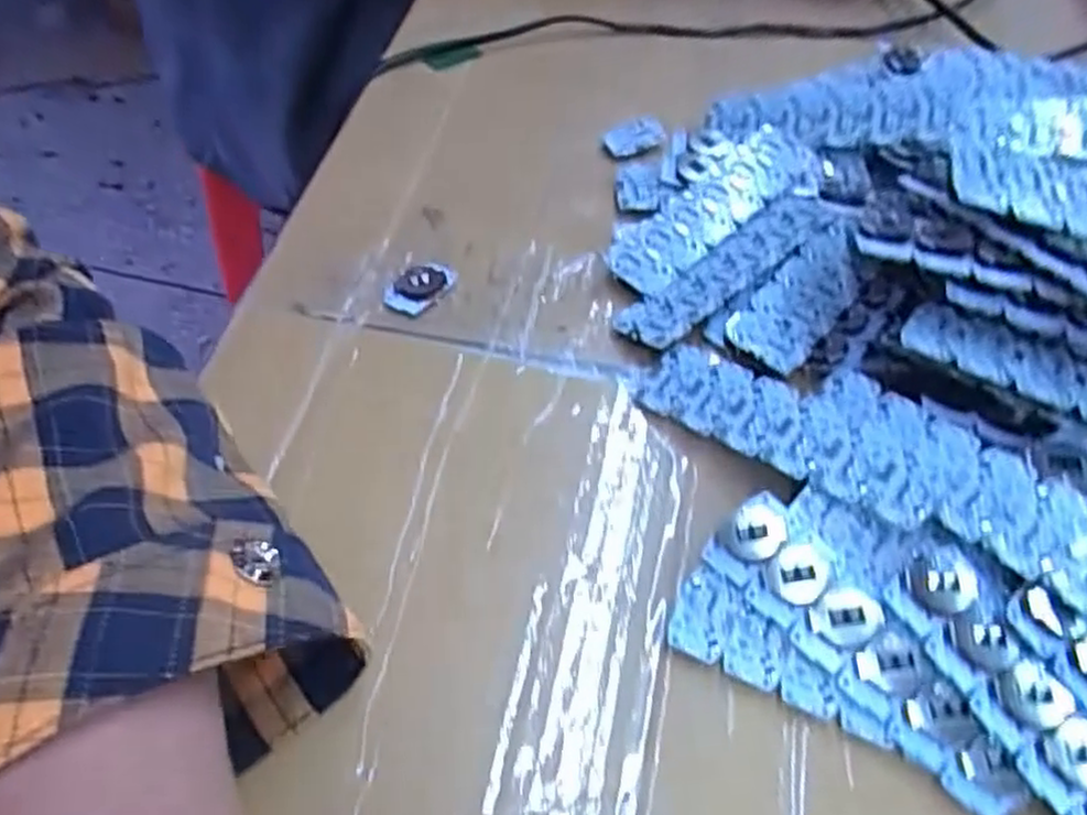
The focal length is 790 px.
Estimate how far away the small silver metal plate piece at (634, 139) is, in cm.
38.0
